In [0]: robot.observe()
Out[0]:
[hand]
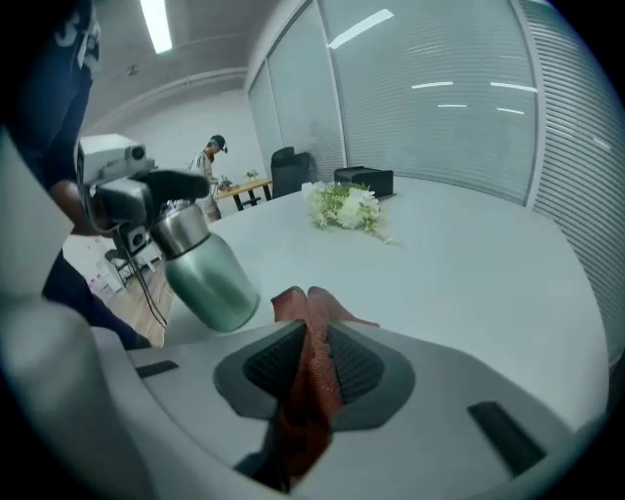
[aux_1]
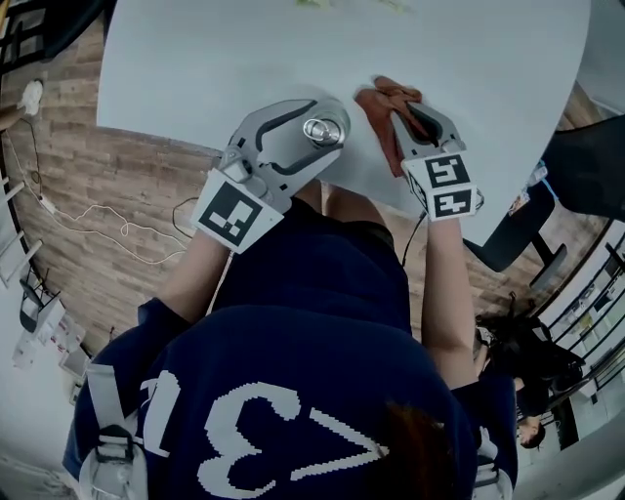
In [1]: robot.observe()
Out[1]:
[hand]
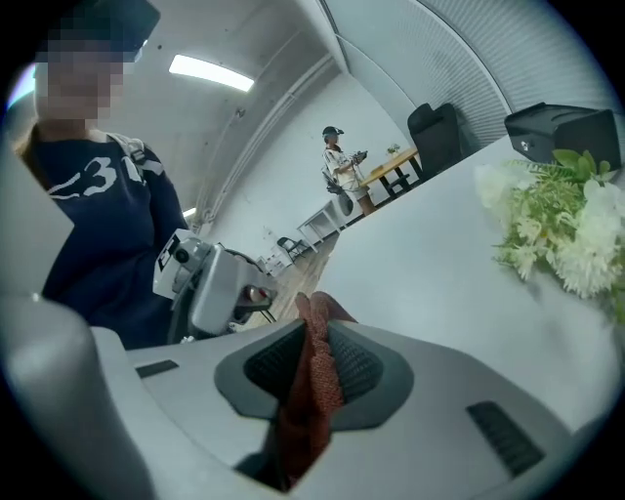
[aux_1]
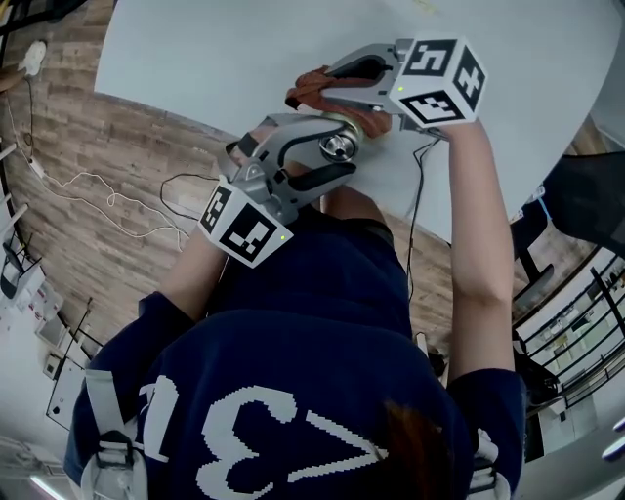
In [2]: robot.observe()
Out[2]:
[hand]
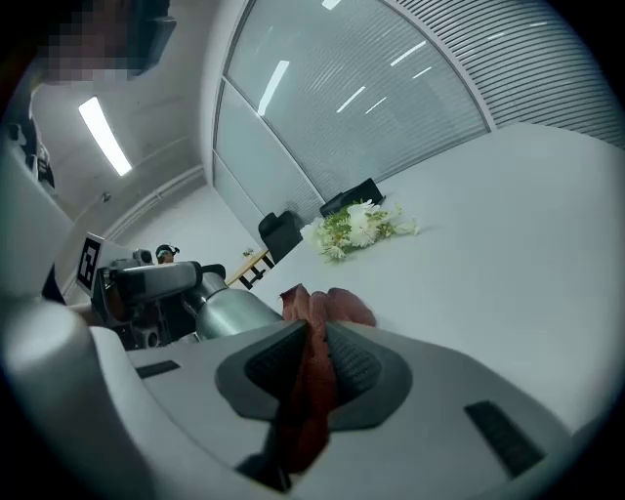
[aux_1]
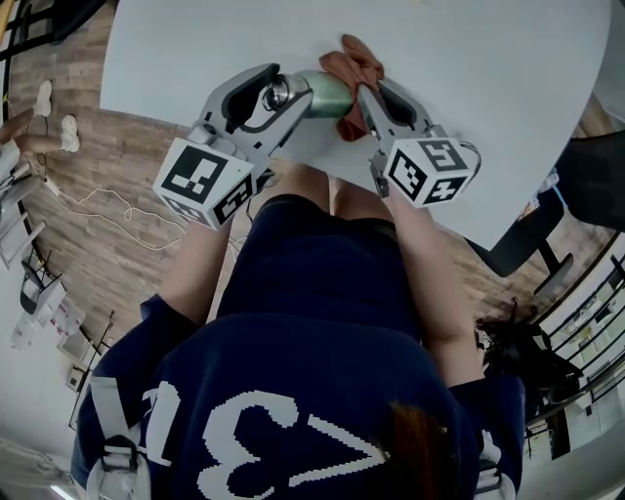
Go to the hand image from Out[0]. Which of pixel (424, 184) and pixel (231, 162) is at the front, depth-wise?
Pixel (424, 184).
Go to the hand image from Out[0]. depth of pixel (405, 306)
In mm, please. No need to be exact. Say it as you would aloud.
One hundred thirty-five millimetres.
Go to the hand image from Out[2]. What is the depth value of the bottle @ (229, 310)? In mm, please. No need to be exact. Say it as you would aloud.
One hundred eight millimetres.
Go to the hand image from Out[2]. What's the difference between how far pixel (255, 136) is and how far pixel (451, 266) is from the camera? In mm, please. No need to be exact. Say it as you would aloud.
Nine hundred eighty millimetres.
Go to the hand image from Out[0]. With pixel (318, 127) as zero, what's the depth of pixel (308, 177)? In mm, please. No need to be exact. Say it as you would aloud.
Four hundred seven millimetres.
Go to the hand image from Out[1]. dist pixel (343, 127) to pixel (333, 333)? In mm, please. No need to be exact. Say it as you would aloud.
Three thousand one hundred forty-eight millimetres.
